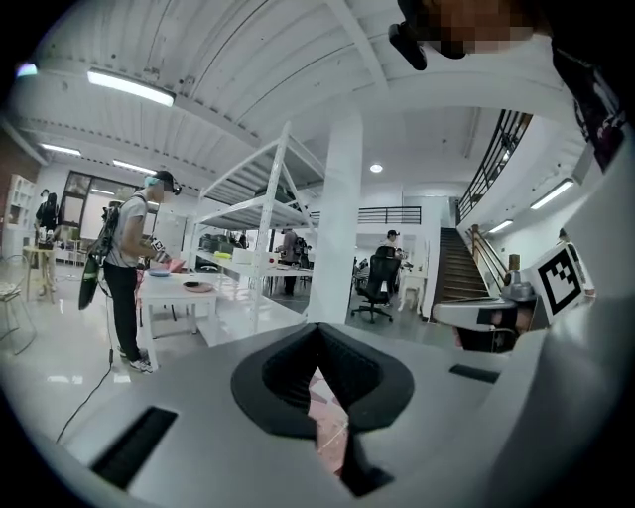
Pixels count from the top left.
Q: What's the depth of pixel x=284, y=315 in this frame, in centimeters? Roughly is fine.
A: 123 centimeters.
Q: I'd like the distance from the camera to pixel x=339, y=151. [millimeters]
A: 1095 millimeters.
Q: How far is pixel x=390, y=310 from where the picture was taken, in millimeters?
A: 2625 millimeters.
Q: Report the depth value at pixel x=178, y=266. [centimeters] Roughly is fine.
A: 160 centimeters.
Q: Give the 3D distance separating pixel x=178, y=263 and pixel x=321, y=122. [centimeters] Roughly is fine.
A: 257 centimeters.
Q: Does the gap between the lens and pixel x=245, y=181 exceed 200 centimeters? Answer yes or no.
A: No.
